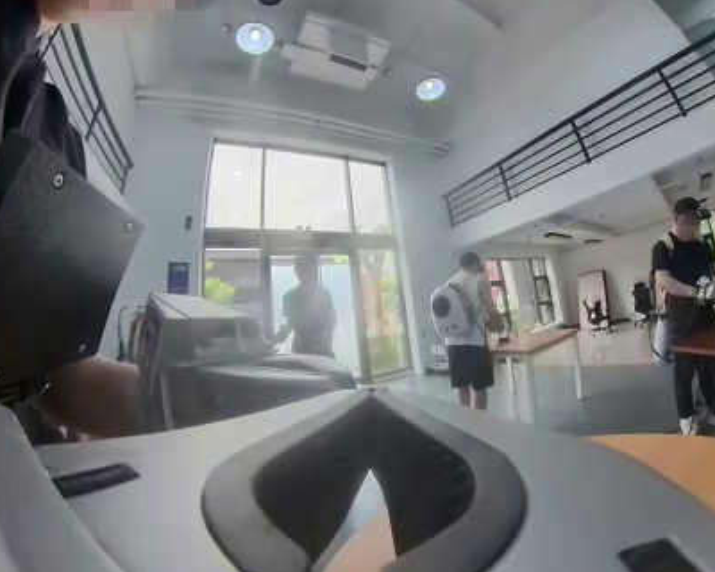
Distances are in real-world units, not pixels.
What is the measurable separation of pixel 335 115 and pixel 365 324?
450.8cm

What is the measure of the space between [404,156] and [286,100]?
122.84 inches

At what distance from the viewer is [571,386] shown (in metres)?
3.054

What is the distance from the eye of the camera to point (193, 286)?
4.023m

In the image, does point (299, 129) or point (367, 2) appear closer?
point (367, 2)

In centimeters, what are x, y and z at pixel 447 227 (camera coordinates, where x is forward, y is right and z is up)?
(639.4, 226.0, 142.9)

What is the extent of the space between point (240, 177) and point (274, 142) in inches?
42.62

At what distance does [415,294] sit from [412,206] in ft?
6.813

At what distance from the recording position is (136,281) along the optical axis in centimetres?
361.9

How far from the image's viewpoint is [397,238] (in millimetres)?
5974

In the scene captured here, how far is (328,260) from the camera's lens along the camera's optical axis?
5.421 metres

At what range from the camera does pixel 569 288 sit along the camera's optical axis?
294.66 inches

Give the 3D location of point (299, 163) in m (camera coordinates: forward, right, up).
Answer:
(5.395, -1.292, 2.612)

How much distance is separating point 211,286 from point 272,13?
4.977m

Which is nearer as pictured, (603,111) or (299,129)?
(603,111)

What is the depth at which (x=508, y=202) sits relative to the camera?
15.737 ft

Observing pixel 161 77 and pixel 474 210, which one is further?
pixel 474 210

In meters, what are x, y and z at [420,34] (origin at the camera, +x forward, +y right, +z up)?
(3.991, 1.234, 5.086)

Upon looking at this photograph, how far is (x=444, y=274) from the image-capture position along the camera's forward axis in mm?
6145

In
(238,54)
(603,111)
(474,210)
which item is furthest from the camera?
(474,210)

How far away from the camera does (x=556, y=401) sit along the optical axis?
275.8 cm

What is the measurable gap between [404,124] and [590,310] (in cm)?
782.0

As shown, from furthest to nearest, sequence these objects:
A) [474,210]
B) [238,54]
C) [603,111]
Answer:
[474,210] → [238,54] → [603,111]
